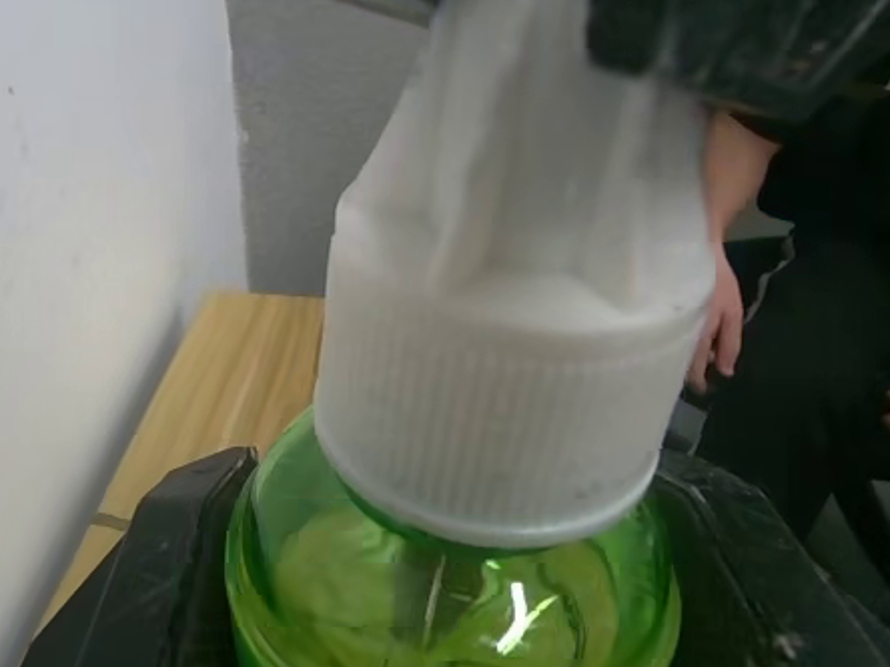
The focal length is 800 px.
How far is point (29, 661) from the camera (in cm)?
6.2
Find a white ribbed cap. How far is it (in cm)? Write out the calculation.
Pixel: (520, 273)
Edges: (359, 177), (708, 290)
Apparent size = √((708 - 359)² + (290 - 177)²) = 367 px
Actual size ≈ 2.6 cm
Depth = focal length · actual size / apparent size = 800 · 2.6 / 367 = 5.7 cm
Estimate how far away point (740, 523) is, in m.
0.07
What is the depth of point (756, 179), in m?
0.83
